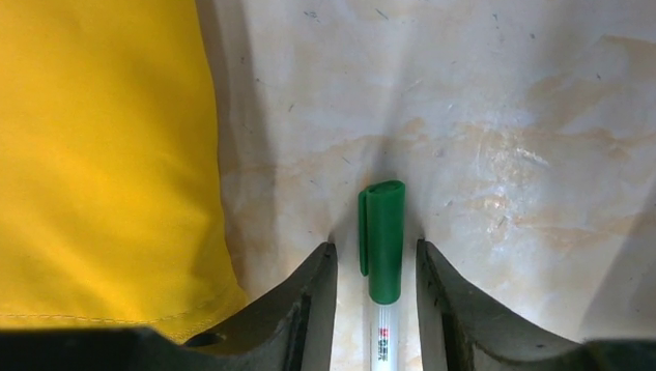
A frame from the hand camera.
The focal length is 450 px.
Question: Say the depth of point x=164, y=284. Use mm. No need to be exact.
Answer: Roughly 121 millimeters

Question: Is point x=187, y=48 further away from the camera than point x=282, y=175? Write 1 for yes and 0 for no.
Answer: 0

Question: Depth reading at point x=281, y=355 in mm? No need to be exact.
Answer: Roughly 80 millimeters

